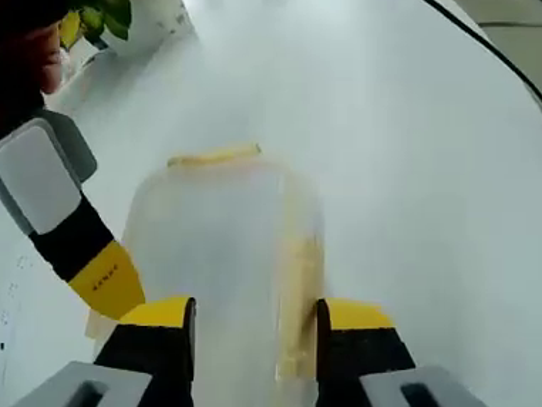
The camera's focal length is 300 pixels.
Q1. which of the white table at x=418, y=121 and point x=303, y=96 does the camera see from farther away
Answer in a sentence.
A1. Comparing how far the white table at x=418, y=121 and point x=303, y=96 are from the camera, the farther is point x=303, y=96.

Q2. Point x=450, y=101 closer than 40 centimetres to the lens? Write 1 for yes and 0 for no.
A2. 1

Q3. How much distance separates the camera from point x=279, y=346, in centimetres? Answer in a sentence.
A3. Measured from the camera, point x=279, y=346 is 18.0 centimetres away.

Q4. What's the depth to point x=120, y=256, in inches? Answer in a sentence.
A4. In this image, the depth of point x=120, y=256 is roughly 4.2 inches.

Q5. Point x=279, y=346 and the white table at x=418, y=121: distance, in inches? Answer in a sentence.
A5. Taking depth into account, point x=279, y=346 and the white table at x=418, y=121 are 8.2 inches apart.

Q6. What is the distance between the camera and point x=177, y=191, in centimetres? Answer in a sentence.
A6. The distance from the camera to point x=177, y=191 is 27.9 centimetres.

